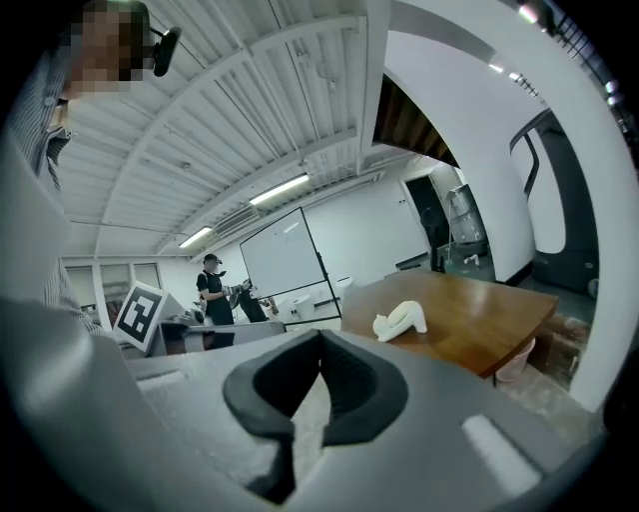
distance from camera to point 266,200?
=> about 350 cm
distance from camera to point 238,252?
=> about 410 cm
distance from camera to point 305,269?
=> about 176 cm
